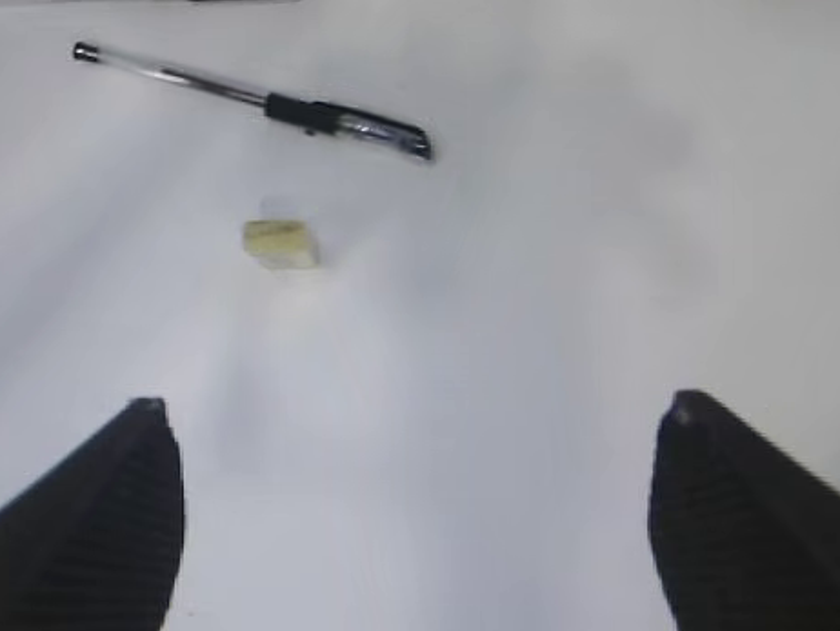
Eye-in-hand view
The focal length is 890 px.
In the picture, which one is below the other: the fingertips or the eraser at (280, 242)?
the fingertips
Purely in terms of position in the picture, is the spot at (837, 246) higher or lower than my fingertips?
higher
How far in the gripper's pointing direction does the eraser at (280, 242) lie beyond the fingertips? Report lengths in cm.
19.0 cm
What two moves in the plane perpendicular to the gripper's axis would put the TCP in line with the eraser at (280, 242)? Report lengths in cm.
left 4.3 cm / down 6.2 cm
